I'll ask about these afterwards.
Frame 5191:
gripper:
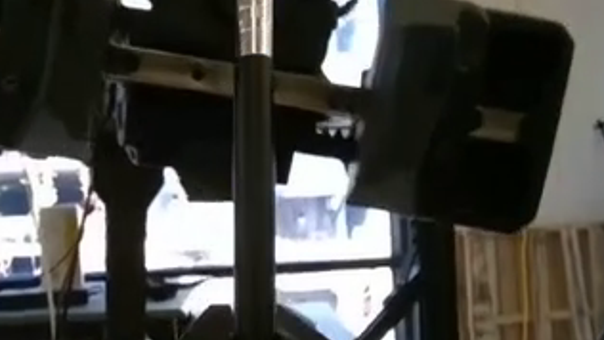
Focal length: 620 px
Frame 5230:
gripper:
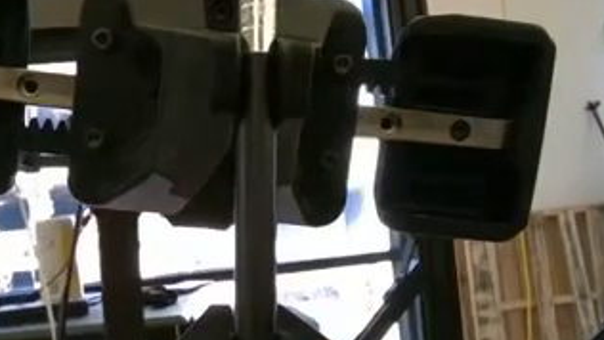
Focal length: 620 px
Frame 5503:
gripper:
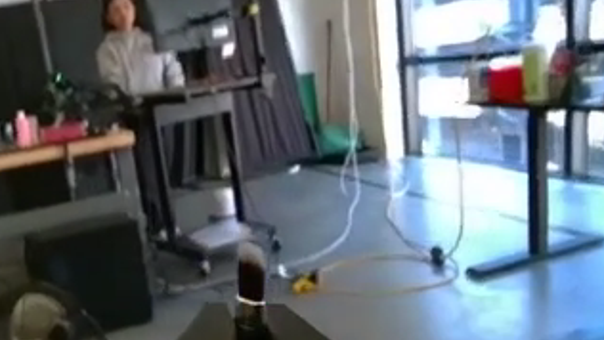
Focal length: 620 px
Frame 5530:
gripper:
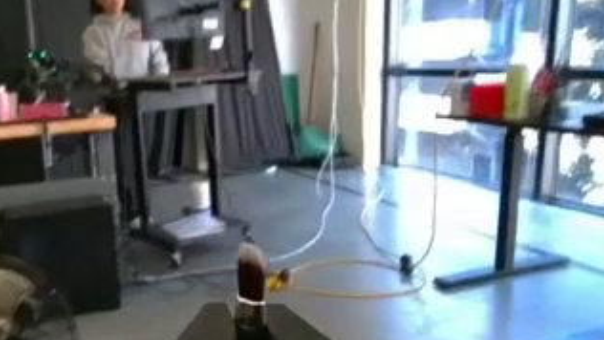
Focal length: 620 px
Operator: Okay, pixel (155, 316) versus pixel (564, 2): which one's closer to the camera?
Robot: Pixel (155, 316)
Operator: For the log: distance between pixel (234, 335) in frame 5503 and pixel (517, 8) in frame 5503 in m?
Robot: Around 4.60 metres
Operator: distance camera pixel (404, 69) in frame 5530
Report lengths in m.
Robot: Around 5.20 metres
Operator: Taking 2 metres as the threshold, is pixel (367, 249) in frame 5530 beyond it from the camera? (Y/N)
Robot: Y
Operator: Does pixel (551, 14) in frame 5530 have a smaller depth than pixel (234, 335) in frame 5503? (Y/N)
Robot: N
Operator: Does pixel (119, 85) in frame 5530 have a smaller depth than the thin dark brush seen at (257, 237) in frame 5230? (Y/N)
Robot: N
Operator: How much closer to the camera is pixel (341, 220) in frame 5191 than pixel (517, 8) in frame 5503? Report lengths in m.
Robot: 0.68 metres
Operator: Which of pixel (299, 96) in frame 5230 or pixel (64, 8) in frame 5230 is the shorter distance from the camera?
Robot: Pixel (299, 96) in frame 5230
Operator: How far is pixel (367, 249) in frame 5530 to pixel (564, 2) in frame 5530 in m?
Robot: Around 1.90 metres
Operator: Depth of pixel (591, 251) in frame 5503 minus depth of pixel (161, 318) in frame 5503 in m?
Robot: Around 0.48 metres
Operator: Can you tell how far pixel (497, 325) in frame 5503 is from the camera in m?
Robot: Around 2.45 metres
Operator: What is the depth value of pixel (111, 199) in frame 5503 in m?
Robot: Around 2.65 metres
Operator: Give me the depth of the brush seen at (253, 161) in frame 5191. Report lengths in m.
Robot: Around 0.10 metres
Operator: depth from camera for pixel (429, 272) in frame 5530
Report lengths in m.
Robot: Around 3.13 metres
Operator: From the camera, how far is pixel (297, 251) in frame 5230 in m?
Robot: Around 3.58 metres
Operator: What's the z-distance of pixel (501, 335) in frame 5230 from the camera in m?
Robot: Around 3.57 metres
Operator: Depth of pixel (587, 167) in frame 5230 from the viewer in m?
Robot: Around 3.67 metres
